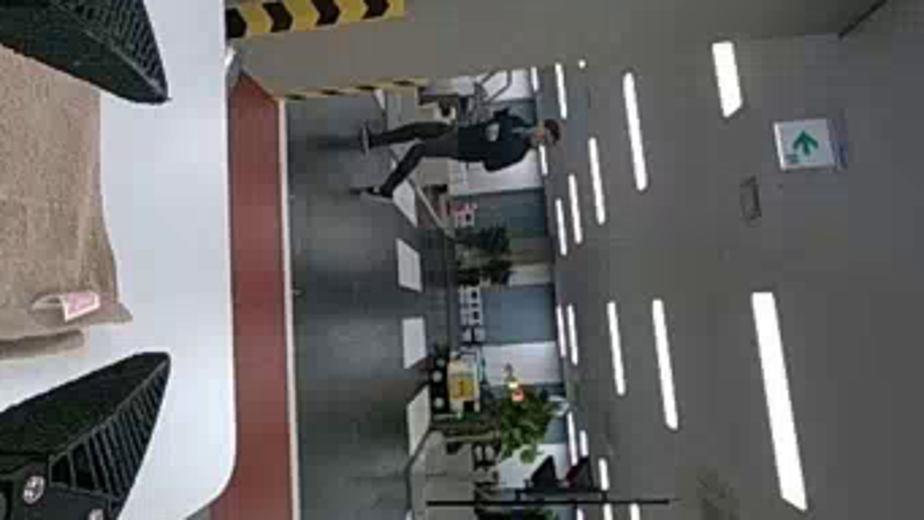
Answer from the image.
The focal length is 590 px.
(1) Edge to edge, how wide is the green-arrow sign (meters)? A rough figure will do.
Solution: 0.2 metres
